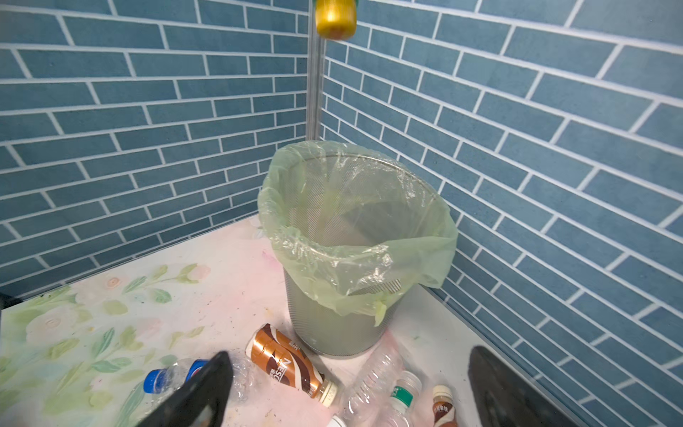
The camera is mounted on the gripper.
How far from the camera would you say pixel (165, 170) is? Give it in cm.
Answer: 53.9 cm
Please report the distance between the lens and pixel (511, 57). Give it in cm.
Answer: 36.5 cm
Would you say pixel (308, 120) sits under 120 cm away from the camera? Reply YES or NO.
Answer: YES
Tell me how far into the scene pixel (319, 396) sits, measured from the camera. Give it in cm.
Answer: 39.5 cm
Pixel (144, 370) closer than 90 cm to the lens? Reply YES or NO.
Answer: YES
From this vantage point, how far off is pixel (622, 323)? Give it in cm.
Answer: 37.1 cm
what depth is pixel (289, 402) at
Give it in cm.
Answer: 40.6 cm
